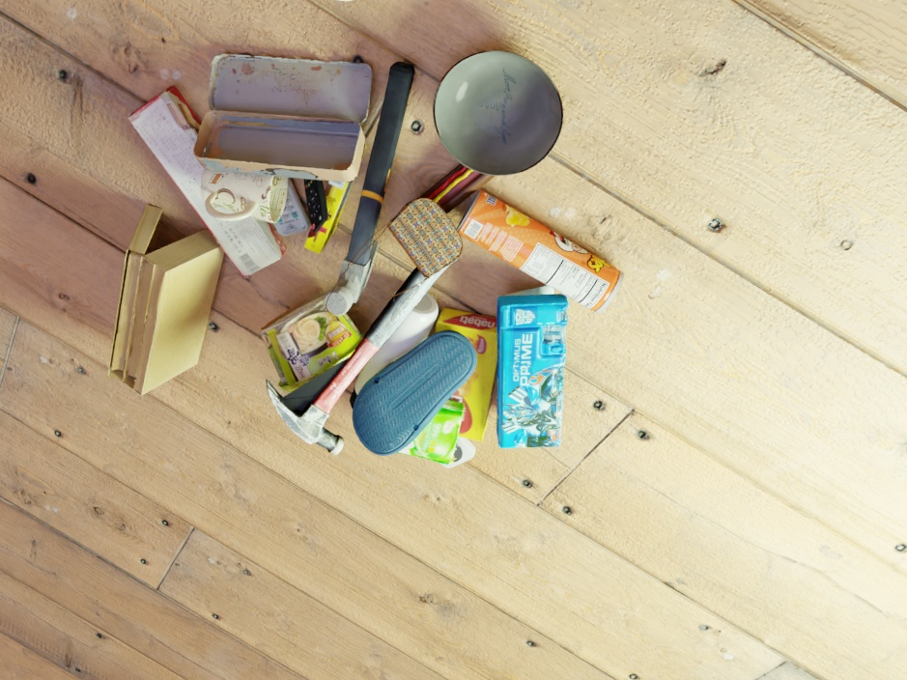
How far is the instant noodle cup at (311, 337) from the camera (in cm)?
126.9
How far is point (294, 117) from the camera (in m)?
1.079
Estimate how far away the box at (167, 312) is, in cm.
132.6
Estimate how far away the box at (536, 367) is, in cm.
122.3
